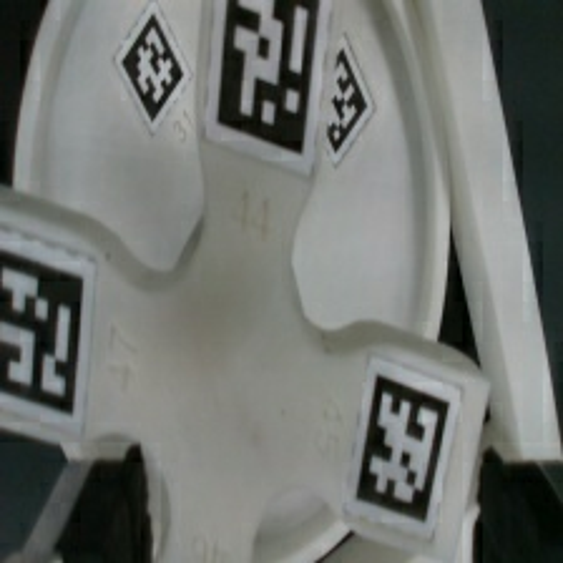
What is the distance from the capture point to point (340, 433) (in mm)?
97

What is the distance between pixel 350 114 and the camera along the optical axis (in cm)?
18.9

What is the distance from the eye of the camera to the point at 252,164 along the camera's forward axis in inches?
3.42

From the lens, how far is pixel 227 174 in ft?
0.28

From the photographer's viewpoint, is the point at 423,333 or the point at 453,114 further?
the point at 423,333

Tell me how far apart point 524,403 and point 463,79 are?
94 mm

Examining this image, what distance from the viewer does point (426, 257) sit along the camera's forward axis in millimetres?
195

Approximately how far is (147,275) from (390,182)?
136mm

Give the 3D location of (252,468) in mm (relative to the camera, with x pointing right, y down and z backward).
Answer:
(-8, 26, -96)

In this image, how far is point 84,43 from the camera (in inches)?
6.79

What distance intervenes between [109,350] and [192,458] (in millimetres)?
23

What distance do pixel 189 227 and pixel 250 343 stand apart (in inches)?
4.17

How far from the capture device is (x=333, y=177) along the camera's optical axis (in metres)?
0.19

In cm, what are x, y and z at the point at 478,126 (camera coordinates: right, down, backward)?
(8.3, -3.6, -17.0)

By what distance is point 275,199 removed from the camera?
0.09m

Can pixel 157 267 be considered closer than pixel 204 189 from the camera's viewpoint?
No

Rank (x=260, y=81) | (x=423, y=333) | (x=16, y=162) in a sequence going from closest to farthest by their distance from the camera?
1. (x=260, y=81)
2. (x=16, y=162)
3. (x=423, y=333)

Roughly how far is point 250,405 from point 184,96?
0.11 m

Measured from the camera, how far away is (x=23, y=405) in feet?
0.29

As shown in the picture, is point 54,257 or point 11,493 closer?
point 54,257

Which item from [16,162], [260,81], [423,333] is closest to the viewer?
[260,81]

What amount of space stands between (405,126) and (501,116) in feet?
0.13

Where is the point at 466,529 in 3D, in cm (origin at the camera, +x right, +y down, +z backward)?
(8.9, 7.0, -19.5)
